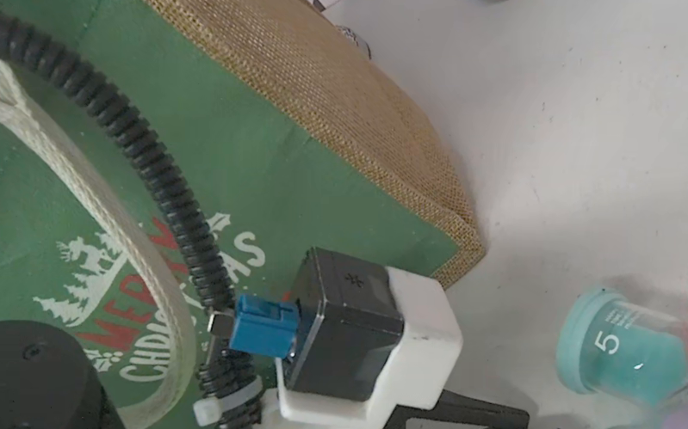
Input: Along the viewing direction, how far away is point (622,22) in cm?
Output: 35.0 cm
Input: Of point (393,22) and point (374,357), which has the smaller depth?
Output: point (374,357)
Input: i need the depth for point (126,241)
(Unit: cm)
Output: 24.2 cm
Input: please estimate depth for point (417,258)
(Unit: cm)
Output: 33.2 cm
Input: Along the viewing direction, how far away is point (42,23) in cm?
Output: 23.1 cm
